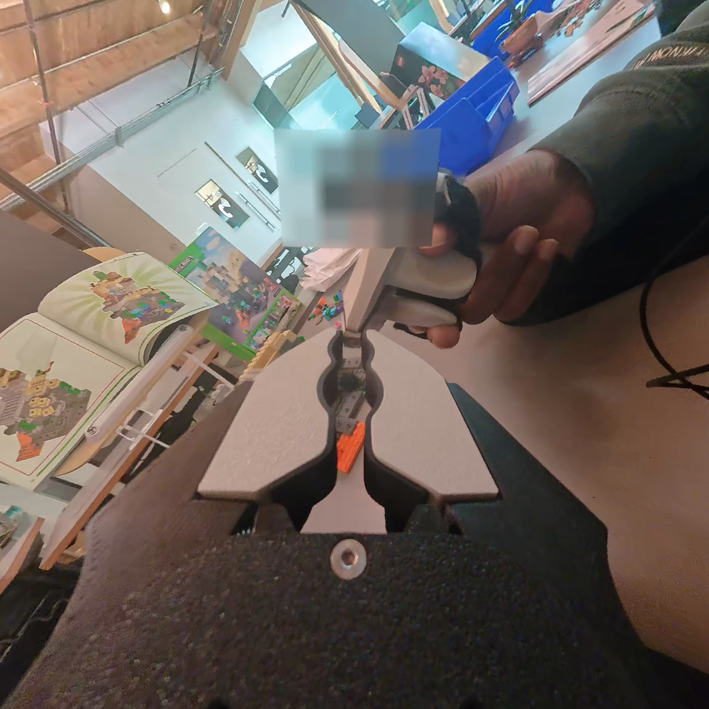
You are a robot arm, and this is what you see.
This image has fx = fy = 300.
Operator: Which is the more distant of the open instruction booklet at pixel (96, 326) and the grey table at pixel (556, 422)?
Robot: The open instruction booklet.
Operator: What distance separates the orange studded brick at pixel (350, 447) from the camera?
Robot: Approx. 278 mm.
Operator: How far away does the spot at (143, 478) sit from the point where this was shot?
Robot: Approx. 65 mm.
